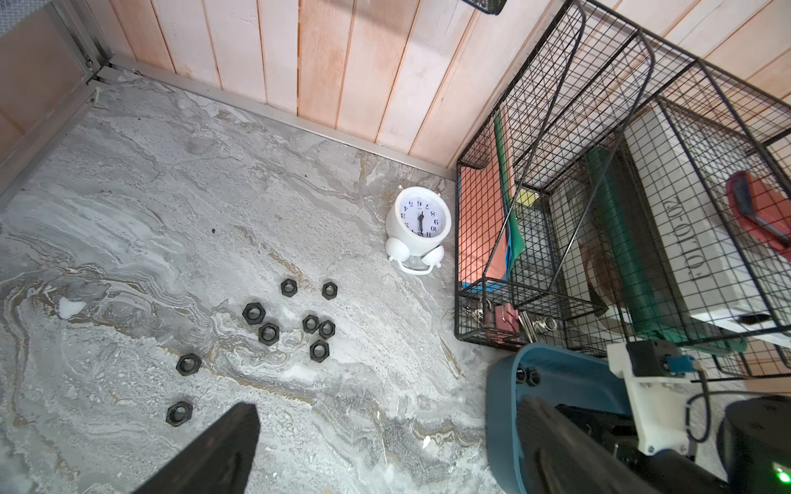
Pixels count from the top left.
1. From the camera's view, which of the two is not the leftmost: the black nut seen at 253,313 or the white alarm clock seen at 418,222?
the white alarm clock
2. From the camera's view, the space between the black nut seen at 253,313 and the white alarm clock seen at 418,222 lies on which side of the white alarm clock seen at 418,222, left or right?
left
